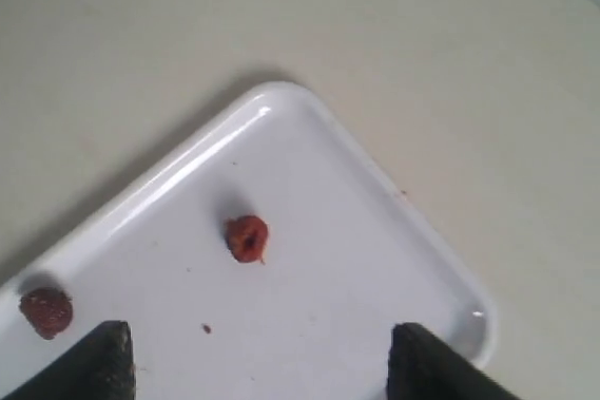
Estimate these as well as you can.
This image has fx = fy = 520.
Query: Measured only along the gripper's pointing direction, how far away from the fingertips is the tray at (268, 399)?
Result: Ignoring sideways offset, the tray at (268, 399) is ahead of the fingertips along the gripper's axis by 135 mm.
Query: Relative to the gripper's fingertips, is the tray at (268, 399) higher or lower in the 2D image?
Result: In the 2D image, the tray at (268, 399) appears lower than the gripper's fingertips.
